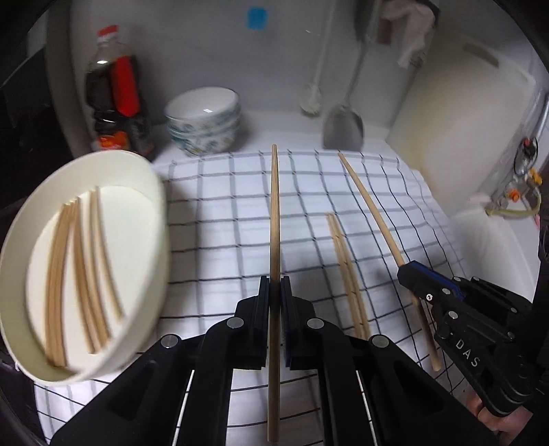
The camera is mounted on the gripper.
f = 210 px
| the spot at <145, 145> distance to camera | 28.6 cm |
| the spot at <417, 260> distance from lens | 26.8 cm |
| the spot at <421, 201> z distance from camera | 35.9 cm |
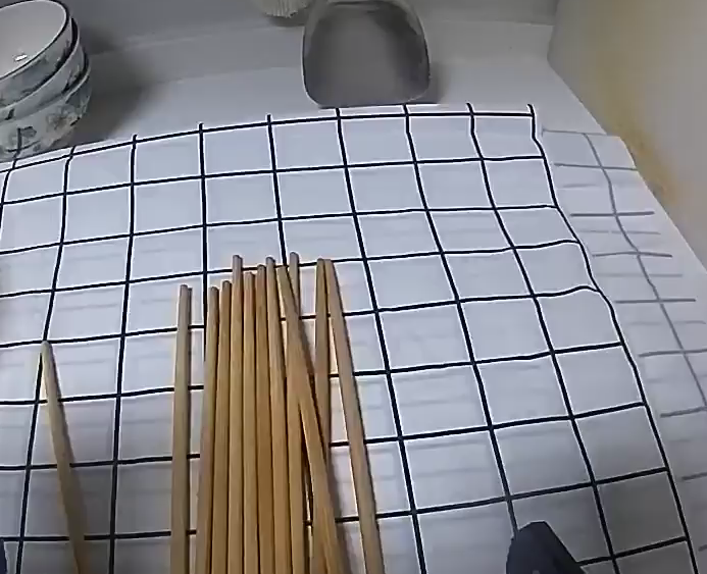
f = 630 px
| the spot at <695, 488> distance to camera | 29.2 cm |
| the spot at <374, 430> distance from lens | 30.8 cm |
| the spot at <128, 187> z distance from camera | 39.9 cm |
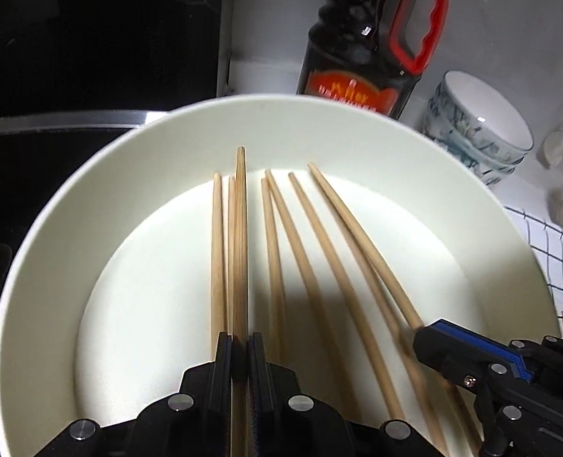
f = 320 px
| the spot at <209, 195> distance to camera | 19.9 cm |
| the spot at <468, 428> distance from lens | 13.7 cm |
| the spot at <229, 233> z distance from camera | 18.1 cm |
